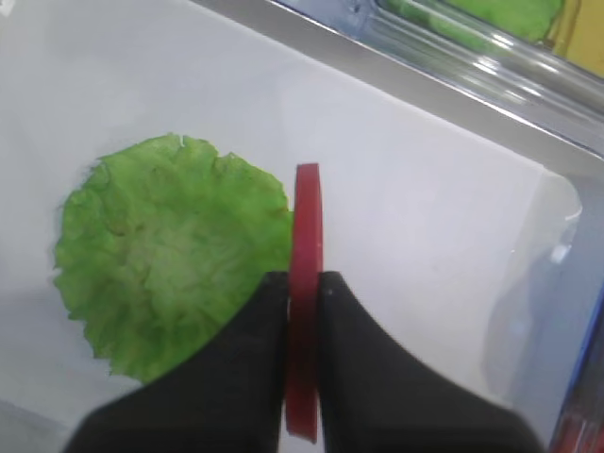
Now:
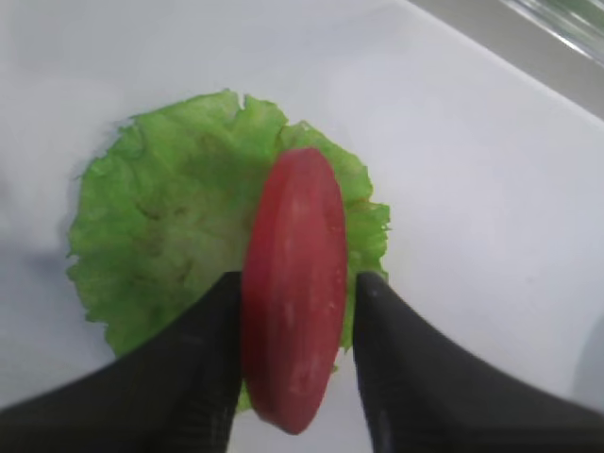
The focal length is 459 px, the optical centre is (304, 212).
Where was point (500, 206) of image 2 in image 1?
[404, 210]
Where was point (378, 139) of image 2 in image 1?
[300, 164]
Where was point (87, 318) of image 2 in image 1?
[69, 317]
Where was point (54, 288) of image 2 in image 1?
[44, 298]
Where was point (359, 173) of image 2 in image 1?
[278, 189]
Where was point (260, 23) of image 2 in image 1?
[200, 82]
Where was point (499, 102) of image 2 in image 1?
[395, 129]
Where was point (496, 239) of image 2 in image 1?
[403, 237]
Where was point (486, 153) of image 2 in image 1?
[388, 169]
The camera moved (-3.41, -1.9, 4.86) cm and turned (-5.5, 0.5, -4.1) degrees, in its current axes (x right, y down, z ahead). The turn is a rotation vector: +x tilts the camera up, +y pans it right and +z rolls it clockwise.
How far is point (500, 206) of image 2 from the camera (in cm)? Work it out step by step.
In image 1: (404, 210)
Lens distortion: small
Corrected for the turn = (404, 210) rotated by (5.5, -0.5, 4.1) degrees = (402, 173)
Parallax in x = 402 - 500 = -98 px
Pixels from centre = 402 - 304 = 98 px
Depth = (focal length · move right - pixels from centre · move ahead) / parallax = (459 · (-3.41) - 98 · 4.86) / (-98) = (-1565.19 - 476.28) / (-98) = -2041.47 / (-98) = 20.8 cm
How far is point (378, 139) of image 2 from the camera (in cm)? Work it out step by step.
In image 1: (300, 164)
Lens distortion: small
Corrected for the turn = (300, 164) rotated by (5.5, -0.5, 4.1) degrees = (301, 119)
Parallax in x = 301 - 378 = -77 px
Pixels from centre = 301 - 304 = -3 px
Depth = (focal length · move right - pixels from centre · move ahead) / parallax = (459 · (-3.41) - (-3) · 4.86) / (-77) = (-1565.19 - (-14.58)) / (-77) = -1550.61 / (-77) = 20.1 cm
